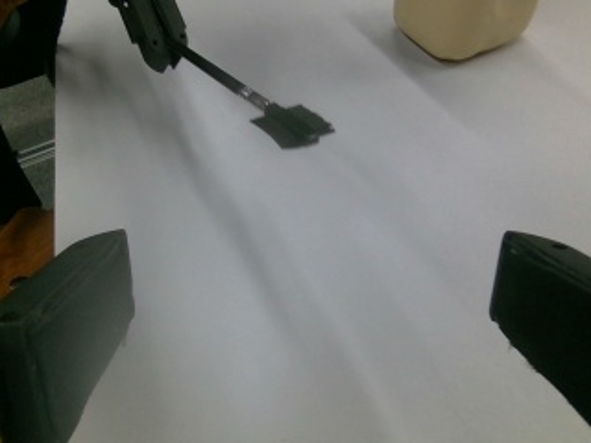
Q1. Estimate depth: the spot at pixel (564, 224). Measure in inches. Leave out the unit.
A1. 8.9

Q2. Give an estimate of the distance between the spot at pixel (12, 96) and the spot at pixel (120, 34). Measure in inches. Leave out the unit.
A2. 58.0

Q3. Guess how far the spot at pixel (12, 96) is from the lens. Measure in inches. Leave out the unit.
A3. 58.8

Q4. nearer the camera? the spot at pixel (287, 104) or the spot at pixel (438, 220)
A4. spot at pixel (438, 220)

Q5. The spot at pixel (120, 34) and the spot at pixel (205, 251): which of them is farther from the lens?
A5. spot at pixel (120, 34)

